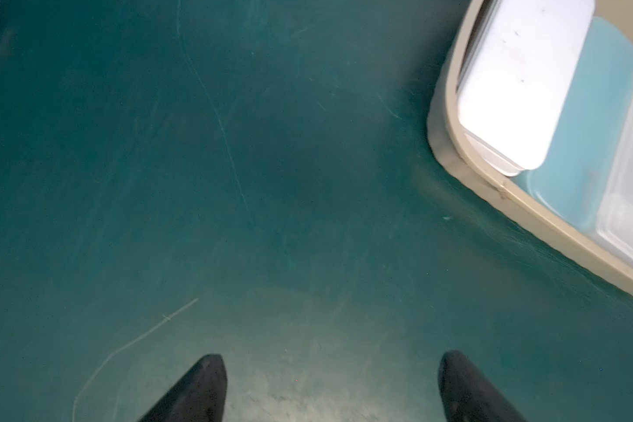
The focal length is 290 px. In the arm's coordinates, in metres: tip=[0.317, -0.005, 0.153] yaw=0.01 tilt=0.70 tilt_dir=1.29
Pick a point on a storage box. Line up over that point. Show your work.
Storage box: at (623, 8)
Where the gripper would land: (294, 283)
Gap right in the picture ~ 0.315 m
Gap up in the picture ~ 0.243 m
Picture right, in the arm's axes = (cos(yaw), sin(yaw)) = (cos(0.01), sin(0.01)) = (1.000, 0.010)
Picture up, in the arm's axes = (-sin(yaw), cos(yaw)) = (-0.010, 1.000)
Move = gap right * picture right + gap up * picture up = 0.315 * (1.000, 0.010) + 0.243 * (-0.010, 1.000) = (0.313, 0.246) m
Goal = tip + move = (0.317, -0.005) + (0.313, 0.246) = (0.630, 0.241) m
Length of the move = sqrt(0.313**2 + 0.246**2) = 0.398 m
Already lined up (within 0.02 m)? 0.398 >= 0.02, so no
